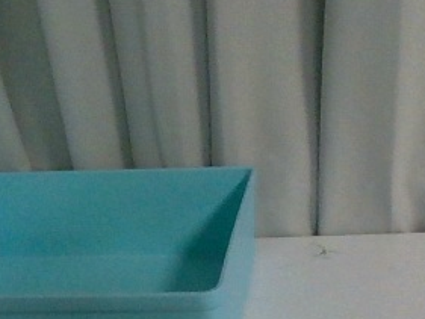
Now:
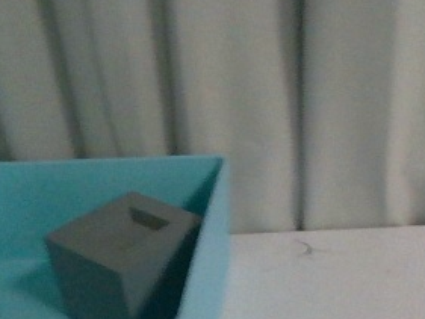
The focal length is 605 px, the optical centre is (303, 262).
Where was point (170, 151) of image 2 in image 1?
[206, 164]
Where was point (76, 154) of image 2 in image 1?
[126, 166]
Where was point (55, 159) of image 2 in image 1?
[109, 169]
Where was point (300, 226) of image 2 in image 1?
[316, 231]
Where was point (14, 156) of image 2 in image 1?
[75, 166]
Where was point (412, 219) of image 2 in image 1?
[414, 227]
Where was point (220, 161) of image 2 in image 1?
[248, 171]
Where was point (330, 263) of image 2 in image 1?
[342, 262]
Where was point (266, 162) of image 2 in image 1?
[288, 174]
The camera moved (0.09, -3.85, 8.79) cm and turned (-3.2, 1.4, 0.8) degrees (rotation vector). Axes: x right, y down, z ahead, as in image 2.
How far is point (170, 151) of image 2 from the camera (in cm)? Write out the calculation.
In image 1: (206, 164)
Lens distortion: small
With the camera's turn undone = (206, 164) rotated by (3.2, -1.4, -0.8) degrees = (188, 130)
Parallax in y = 130 - 151 = -21 px
Pixels from centre = 130 - 262 = -132 px
Depth = (focal length · move down - pixels from centre · move ahead) / parallax = (605 · (-3.85) - (-132) · 8.79) / (-21) = (-2329.25 - (-1160.28)) / (-21) = -1168.97 / (-21) = 55.7 cm
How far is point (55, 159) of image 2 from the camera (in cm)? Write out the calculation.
In image 1: (109, 169)
Lens distortion: small
With the camera's turn undone = (109, 169) rotated by (3.2, -1.4, -0.8) degrees = (89, 136)
Parallax in x = 89 - 55 = 34 px
Pixels from centre = 89 - 303 = -214 px
Depth = (focal length · move right - pixels from centre · move ahead) / parallax = (605 · 0.09 - (-214) · 8.79) / 34 = (54.45 - (-1881.06)) / 34 = 1935.51 / 34 = 56.9 cm
